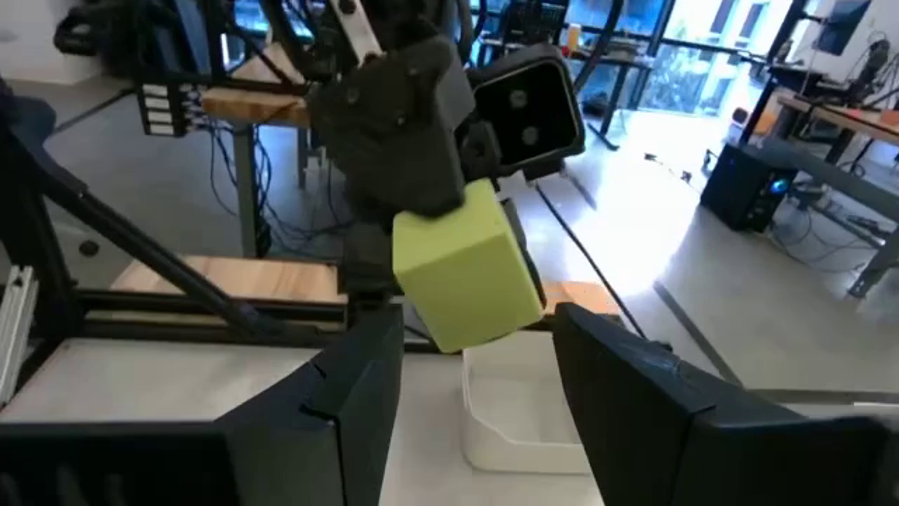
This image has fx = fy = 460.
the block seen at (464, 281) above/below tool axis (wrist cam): up: 1.1 cm
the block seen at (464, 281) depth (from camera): 10.8 cm
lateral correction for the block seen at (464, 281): left: 0.6 cm
